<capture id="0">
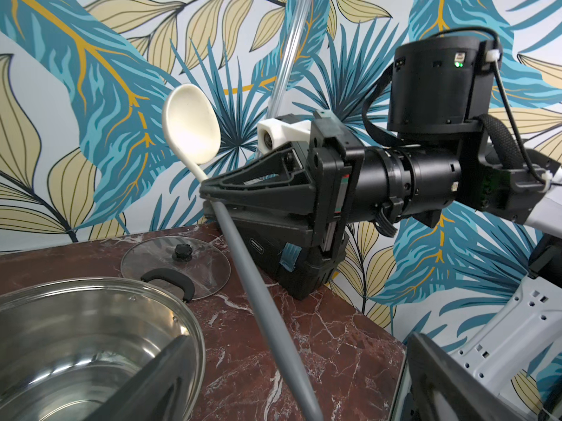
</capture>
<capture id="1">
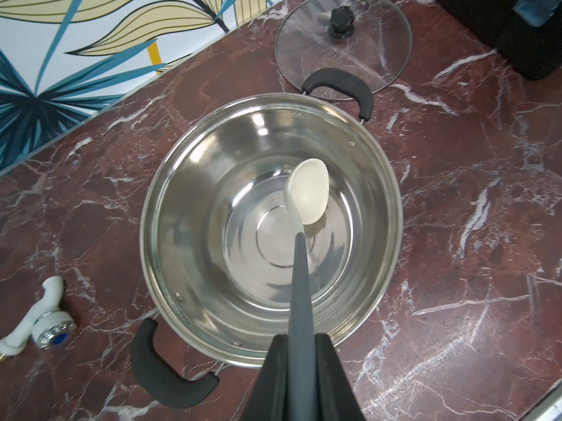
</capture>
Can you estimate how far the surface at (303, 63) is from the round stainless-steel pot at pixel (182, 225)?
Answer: 34.0 cm.
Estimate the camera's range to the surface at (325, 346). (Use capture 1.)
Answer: 8.3 cm.
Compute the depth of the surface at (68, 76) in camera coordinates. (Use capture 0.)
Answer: 48.6 cm.
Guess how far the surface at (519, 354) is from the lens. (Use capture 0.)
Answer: 29.4 cm.
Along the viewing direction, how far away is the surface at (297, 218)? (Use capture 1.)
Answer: 28.3 cm.
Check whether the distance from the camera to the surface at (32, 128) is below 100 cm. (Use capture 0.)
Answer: Yep.
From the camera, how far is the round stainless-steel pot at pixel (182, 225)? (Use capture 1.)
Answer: 28.8 cm.
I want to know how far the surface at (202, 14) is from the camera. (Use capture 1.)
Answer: 46.5 cm.
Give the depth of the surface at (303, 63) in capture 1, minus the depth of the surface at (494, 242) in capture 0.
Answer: -10.2 cm.
